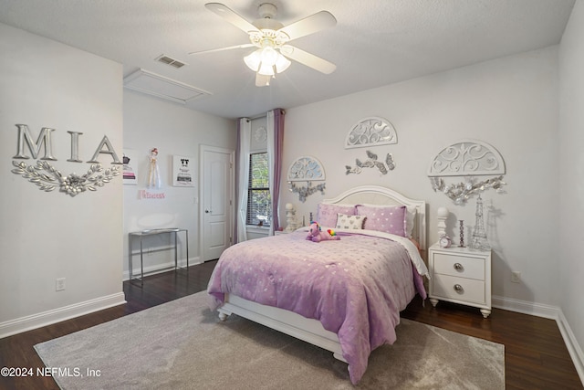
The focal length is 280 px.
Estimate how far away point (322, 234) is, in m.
3.006
